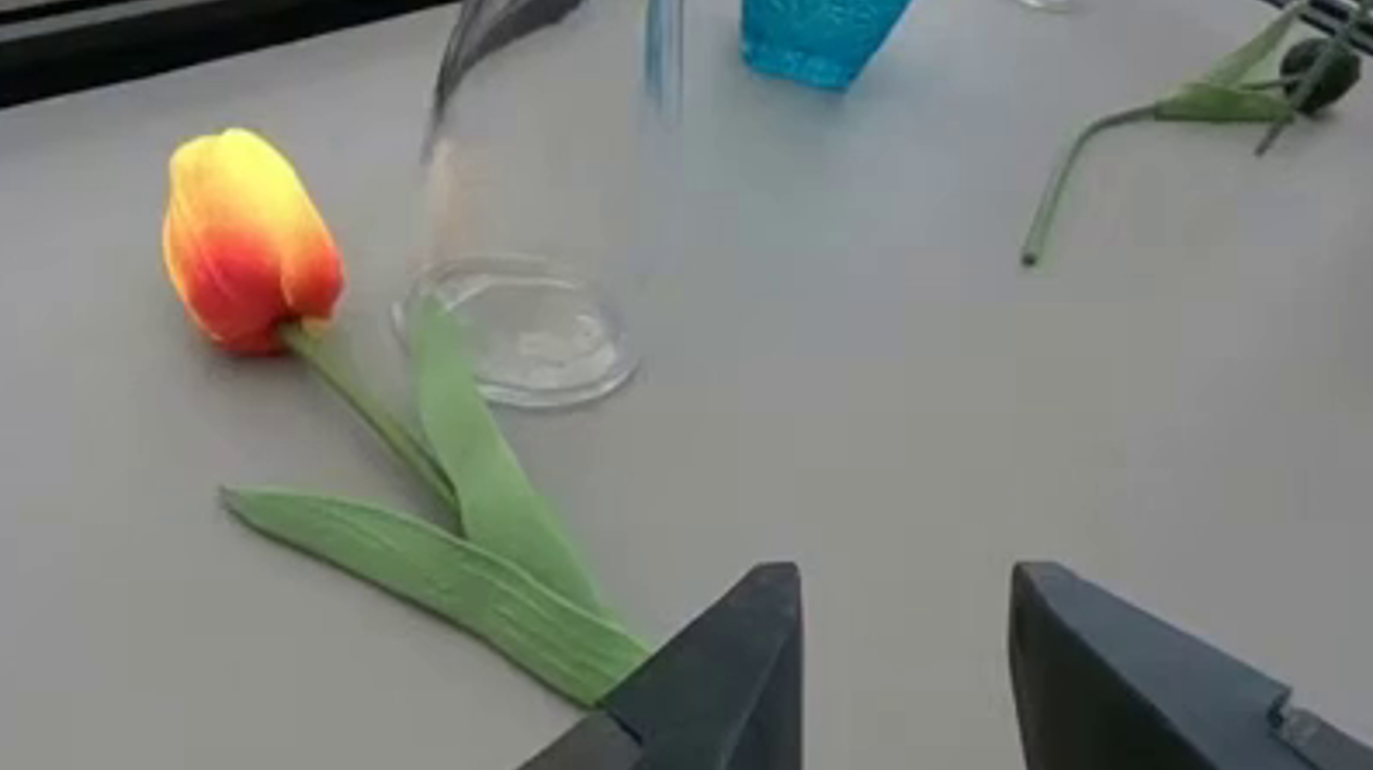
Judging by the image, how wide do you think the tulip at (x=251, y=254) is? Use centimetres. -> 3.1
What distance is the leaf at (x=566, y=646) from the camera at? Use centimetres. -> 20.4
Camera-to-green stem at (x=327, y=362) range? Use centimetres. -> 23.6
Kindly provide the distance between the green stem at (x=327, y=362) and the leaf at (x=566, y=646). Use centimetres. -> 8.5
